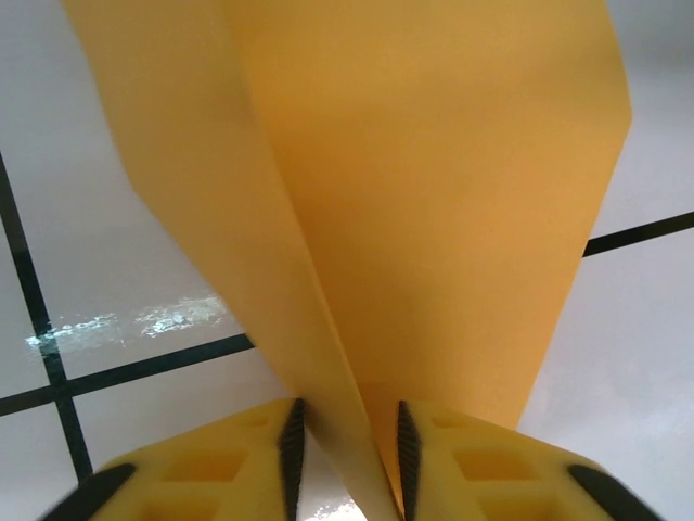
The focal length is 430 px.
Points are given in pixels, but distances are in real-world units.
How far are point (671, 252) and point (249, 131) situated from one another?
0.111 metres

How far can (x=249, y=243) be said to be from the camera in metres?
0.096

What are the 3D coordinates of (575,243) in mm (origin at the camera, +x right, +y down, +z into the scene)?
(58, -5, 107)

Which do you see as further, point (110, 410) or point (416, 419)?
point (110, 410)

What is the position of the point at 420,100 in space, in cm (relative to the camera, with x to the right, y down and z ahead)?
(1.8, -3.9, 10.2)

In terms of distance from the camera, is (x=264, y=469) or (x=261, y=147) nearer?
(x=264, y=469)

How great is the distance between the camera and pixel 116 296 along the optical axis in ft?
0.325

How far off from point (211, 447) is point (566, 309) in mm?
89

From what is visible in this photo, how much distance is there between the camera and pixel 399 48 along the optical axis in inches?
3.98

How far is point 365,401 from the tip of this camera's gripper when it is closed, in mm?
10

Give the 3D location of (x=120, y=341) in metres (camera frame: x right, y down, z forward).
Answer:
(-0.052, 0.018, 0.099)

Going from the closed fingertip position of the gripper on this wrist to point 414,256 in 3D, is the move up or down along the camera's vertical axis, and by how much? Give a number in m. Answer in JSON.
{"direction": "up", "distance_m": 0.036}

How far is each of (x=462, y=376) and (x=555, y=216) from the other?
4.6 centimetres

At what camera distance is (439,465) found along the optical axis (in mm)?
64

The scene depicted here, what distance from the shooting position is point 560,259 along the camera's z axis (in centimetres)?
10.7

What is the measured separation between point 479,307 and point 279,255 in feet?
0.164

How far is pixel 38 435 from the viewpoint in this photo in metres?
0.098

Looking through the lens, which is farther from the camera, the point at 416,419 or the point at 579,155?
the point at 579,155

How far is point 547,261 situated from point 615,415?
45mm

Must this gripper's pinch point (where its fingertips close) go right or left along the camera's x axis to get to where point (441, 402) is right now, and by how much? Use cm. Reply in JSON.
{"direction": "right", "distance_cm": 2.2}

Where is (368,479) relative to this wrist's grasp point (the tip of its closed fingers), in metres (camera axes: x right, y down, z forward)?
(0.004, 0.017, 0.008)

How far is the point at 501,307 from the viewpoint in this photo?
105 mm

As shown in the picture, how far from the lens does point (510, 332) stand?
0.346ft

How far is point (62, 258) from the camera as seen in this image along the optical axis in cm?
9.8

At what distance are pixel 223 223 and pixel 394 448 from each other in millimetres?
67
